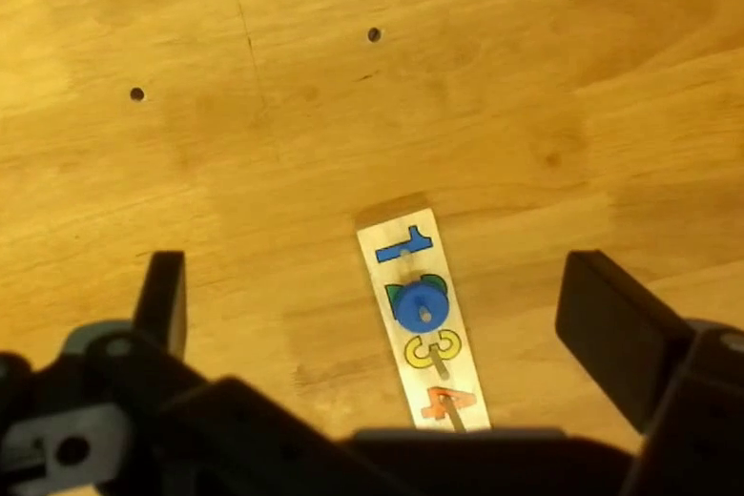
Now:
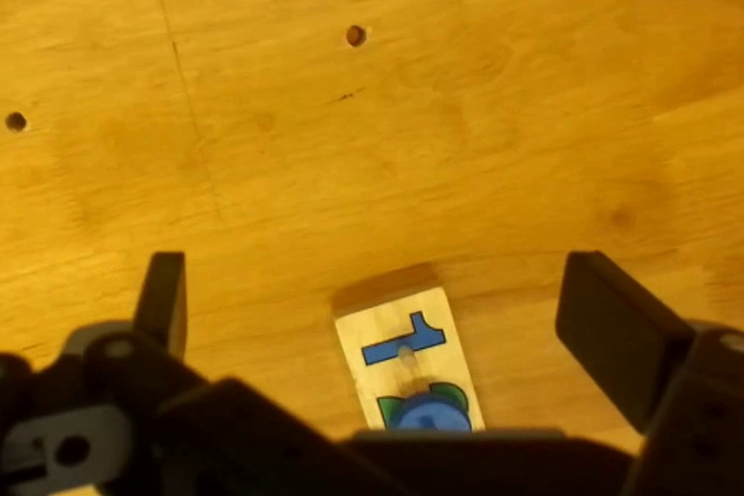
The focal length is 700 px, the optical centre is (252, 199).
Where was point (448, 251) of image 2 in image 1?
[435, 183]
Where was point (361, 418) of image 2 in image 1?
[375, 301]
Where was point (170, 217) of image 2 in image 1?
[243, 161]
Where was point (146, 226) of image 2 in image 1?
[226, 168]
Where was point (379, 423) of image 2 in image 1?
[386, 303]
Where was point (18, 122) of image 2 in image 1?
[138, 95]
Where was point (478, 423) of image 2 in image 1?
[454, 303]
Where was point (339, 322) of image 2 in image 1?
[359, 233]
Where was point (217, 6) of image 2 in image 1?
[280, 14]
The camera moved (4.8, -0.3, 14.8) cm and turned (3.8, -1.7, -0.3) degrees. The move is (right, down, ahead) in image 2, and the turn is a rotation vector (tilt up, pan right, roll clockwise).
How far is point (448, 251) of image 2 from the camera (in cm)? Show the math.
Match in image 1: (435, 183)
Lens distortion: small
With the camera's turn undone = (435, 183) rotated by (-3.8, 1.7, 0.3) degrees = (457, 231)
Parallax in y = 231 - 251 = -20 px
Pixels from centre = 231 - 199 = 32 px
Depth = (focal length × move down - pixels from centre × move ahead) / parallax = (700 × (-0.3) - 32 × 14.8) / (-20) = (-210 - 473.6) / (-20) = -683.6 / (-20) = 34.2 cm
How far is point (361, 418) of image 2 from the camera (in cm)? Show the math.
Match in image 1: (375, 301)
Lens distortion: small
With the camera's turn undone = (375, 301) rotated by (-3.8, 1.7, 0.3) degrees = (397, 350)
Parallax in y = 350 - 418 = -68 px
Pixels from centre = 350 - 199 = 151 px
Depth = (focal length × move down - pixels from centre × move ahead) / parallax = (700 × (-0.3) - 151 × 14.8) / (-68) = (-210 - 2234.8) / (-68) = -2444.8 / (-68) = 36.0 cm
